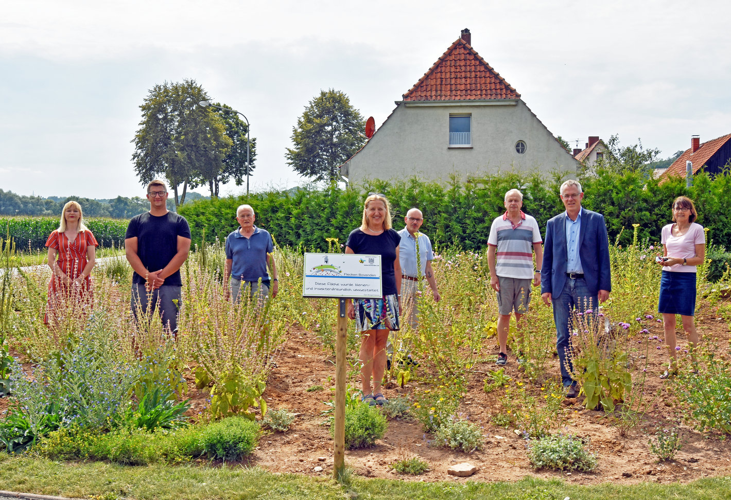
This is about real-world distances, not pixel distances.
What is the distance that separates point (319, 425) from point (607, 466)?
219 cm

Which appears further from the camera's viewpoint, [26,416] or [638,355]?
[638,355]

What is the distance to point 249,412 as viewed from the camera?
4848mm

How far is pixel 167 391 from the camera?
16.5 feet

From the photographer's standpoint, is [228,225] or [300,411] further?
[228,225]

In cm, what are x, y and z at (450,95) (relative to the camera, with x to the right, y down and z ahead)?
(324, -590, 2211)

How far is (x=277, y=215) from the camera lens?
53.2ft

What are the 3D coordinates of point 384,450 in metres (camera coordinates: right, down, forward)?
(0.14, 1.49, 4.29)

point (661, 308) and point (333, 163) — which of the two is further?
point (333, 163)

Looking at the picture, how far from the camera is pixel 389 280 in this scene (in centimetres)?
502

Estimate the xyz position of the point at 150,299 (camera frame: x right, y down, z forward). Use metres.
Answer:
(-2.07, 0.48, 5.54)

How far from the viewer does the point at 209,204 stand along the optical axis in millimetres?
19547

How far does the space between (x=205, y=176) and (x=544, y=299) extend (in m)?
44.3

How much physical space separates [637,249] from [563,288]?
5.48 m

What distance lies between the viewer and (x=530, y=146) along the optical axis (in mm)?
22000

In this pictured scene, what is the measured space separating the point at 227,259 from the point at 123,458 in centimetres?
309

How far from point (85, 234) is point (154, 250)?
4.82 ft

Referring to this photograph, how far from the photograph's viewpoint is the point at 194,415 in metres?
4.99

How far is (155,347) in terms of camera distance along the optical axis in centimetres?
525

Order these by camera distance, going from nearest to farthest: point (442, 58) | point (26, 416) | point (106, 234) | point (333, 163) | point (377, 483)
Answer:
point (377, 483)
point (26, 416)
point (442, 58)
point (106, 234)
point (333, 163)

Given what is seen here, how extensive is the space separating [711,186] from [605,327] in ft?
29.0

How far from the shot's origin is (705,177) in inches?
481

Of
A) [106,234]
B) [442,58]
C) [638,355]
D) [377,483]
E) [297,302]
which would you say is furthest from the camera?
[106,234]
